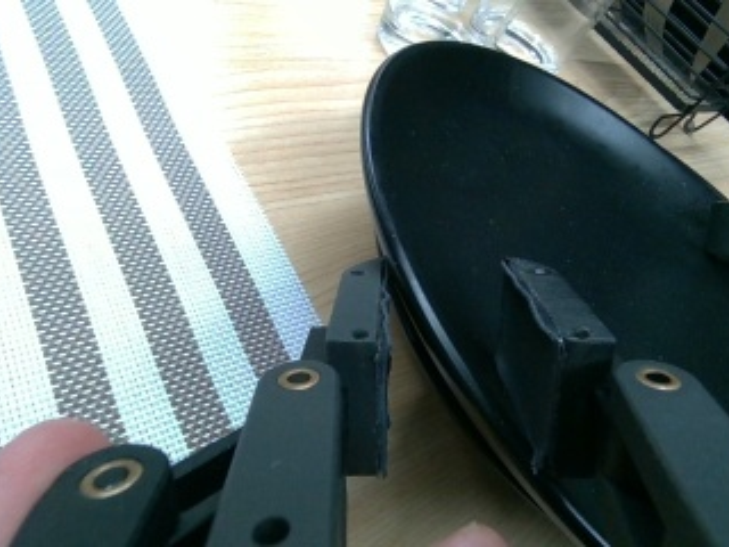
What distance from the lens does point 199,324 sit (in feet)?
0.474

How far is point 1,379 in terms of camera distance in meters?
0.120

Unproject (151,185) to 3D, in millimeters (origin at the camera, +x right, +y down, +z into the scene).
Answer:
(-69, -29, 167)

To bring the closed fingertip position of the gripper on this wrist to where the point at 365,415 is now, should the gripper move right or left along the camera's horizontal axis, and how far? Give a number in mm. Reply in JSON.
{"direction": "left", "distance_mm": 18}

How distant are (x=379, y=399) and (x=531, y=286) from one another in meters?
0.036

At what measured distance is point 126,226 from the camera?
15.5 centimetres

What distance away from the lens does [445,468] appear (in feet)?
0.475

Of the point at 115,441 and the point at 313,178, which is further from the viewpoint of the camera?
the point at 313,178

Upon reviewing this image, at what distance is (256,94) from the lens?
8.43 inches

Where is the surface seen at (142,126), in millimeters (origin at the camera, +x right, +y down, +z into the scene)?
(-78, -52, 181)

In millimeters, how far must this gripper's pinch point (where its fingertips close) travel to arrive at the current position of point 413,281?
20

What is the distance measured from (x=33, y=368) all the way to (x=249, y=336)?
0.052 m

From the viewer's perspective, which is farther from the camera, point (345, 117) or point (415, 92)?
point (345, 117)

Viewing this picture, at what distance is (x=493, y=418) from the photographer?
0.085 m

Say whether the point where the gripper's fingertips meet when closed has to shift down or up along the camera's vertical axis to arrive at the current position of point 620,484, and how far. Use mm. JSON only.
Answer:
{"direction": "down", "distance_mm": 22}

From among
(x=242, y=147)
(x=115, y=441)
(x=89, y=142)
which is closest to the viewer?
(x=115, y=441)

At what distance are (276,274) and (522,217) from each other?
0.103 meters

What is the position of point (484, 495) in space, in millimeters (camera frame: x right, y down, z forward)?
(36, 66, 144)

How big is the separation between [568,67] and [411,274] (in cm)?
34.5

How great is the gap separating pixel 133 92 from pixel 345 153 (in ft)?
0.270

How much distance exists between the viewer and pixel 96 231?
151mm

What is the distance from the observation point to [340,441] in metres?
0.061

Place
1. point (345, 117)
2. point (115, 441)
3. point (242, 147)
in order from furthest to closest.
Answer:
point (345, 117) → point (242, 147) → point (115, 441)

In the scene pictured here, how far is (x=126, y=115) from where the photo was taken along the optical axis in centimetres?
18.1

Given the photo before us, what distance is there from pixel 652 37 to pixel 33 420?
448 mm

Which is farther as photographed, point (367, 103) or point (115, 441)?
point (367, 103)

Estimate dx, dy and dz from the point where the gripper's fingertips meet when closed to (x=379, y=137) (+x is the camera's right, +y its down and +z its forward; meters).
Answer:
(-0.014, -0.046, 0.030)
